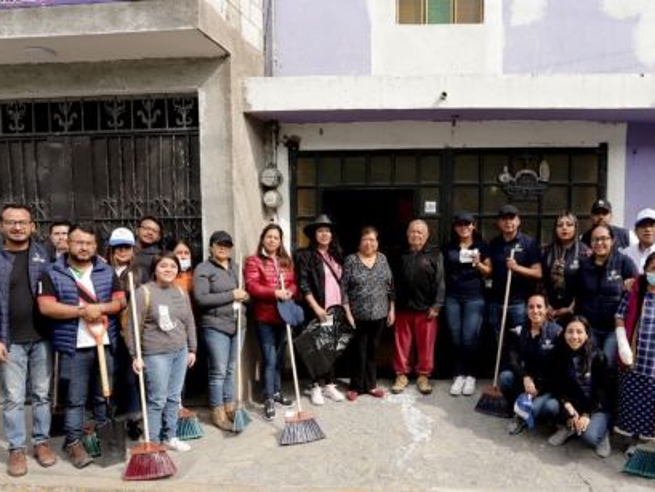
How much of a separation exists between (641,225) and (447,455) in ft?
8.20

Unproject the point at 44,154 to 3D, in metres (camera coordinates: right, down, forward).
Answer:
(-2.76, -0.89, 5.62)

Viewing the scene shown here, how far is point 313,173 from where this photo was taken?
6.10 m

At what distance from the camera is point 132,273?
4442 mm

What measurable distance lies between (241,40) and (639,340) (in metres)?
4.23

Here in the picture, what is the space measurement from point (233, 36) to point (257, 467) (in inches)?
143

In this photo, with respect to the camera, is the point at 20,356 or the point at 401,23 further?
the point at 401,23

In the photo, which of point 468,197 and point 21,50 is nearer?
point 21,50

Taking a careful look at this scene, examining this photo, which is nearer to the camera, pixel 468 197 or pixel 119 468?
pixel 119 468

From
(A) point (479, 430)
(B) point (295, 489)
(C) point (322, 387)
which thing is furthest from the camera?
(C) point (322, 387)

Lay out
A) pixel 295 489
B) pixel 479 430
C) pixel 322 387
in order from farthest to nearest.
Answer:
pixel 322 387
pixel 479 430
pixel 295 489

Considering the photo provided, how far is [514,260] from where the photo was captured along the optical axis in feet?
16.8

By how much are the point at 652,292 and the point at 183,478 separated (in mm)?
3700

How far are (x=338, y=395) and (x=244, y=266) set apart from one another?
151 centimetres

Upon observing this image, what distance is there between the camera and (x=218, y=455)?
4.49 m

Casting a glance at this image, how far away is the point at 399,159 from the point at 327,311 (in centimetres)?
189

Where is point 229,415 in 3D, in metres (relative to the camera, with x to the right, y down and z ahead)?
(-0.86, 1.50, 5.00)

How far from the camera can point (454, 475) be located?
4075 mm

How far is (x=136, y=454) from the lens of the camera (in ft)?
13.4

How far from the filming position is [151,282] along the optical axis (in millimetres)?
4363

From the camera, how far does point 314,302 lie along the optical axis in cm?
521

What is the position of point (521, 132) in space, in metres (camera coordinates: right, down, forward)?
(2.03, -1.19, 5.78)

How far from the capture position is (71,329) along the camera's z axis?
4.18 m
